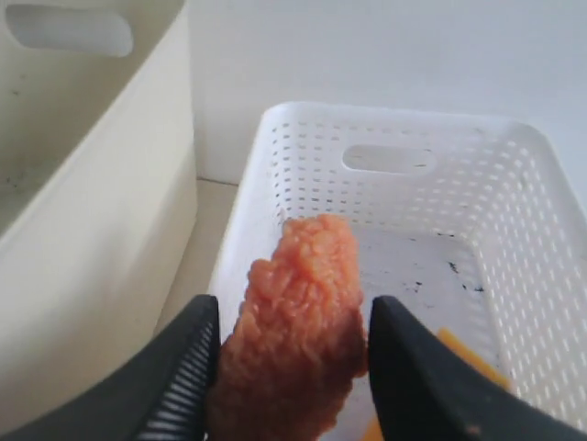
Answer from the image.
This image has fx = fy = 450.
Out of the white lattice basket at column 404, row 128 and the spot at pixel column 98, row 256, which one is the farther away?
white lattice basket at column 404, row 128
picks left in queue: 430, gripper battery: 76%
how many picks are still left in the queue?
430 picks
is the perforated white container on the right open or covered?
open, no lid
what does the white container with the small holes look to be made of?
It looks like it's made of plastic.
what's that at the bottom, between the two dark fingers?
It's a bumpy orange-brown object that looks like a piece of fried food.
